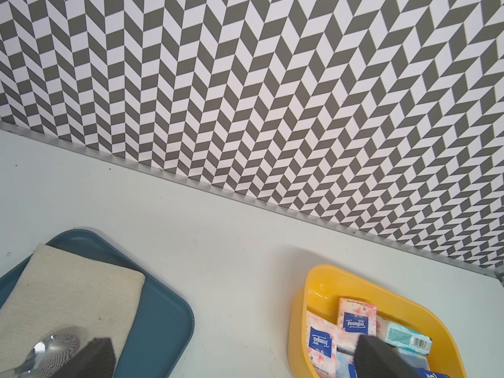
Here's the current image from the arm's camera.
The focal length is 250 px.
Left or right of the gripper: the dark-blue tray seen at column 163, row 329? left
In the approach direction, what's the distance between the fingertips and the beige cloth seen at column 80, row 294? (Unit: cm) 16.9cm
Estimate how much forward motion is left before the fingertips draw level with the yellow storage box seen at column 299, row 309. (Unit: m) 0.184m
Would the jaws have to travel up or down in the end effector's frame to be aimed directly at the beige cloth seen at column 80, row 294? down
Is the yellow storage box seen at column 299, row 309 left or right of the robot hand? right
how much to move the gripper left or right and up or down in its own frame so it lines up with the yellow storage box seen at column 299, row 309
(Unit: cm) 11.4cm right / 20.6cm down
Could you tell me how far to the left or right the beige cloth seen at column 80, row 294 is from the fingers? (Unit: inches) 6.8in left
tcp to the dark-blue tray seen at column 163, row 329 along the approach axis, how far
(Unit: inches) 6.3in
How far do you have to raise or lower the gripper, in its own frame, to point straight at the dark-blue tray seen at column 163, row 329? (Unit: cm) 21.4cm down
